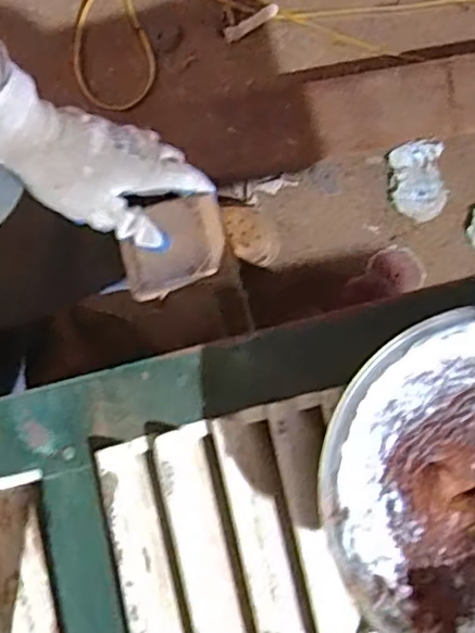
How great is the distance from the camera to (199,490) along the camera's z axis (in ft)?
1.546

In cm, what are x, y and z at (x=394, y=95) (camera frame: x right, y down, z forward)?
(28.1, -39.9, 114.1)

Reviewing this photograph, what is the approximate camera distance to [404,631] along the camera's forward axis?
1.244ft

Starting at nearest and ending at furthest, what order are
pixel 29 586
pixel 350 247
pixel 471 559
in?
pixel 471 559 → pixel 29 586 → pixel 350 247

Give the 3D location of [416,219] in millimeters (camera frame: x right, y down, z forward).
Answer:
(328, -177, 1171)

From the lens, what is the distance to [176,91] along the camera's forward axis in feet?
4.003

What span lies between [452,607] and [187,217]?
32.2 cm

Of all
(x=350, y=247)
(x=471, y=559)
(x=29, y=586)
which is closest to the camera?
(x=471, y=559)

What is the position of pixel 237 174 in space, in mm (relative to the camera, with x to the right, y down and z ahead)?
(0, -260, 1178)

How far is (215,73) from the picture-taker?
1.201 meters

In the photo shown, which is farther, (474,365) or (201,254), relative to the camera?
(201,254)

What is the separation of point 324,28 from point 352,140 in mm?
226

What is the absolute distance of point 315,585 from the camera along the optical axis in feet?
1.478

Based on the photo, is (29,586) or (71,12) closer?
(29,586)

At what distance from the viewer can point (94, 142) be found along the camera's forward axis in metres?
0.430

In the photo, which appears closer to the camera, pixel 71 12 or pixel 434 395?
pixel 434 395

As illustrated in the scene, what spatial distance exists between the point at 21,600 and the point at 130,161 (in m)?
0.316

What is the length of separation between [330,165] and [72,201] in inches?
32.28

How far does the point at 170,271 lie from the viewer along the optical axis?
1.626ft

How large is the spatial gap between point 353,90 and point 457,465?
88.1 cm

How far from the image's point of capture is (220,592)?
0.467 m

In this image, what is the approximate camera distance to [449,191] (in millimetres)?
1163

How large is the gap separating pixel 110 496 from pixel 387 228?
0.848 metres
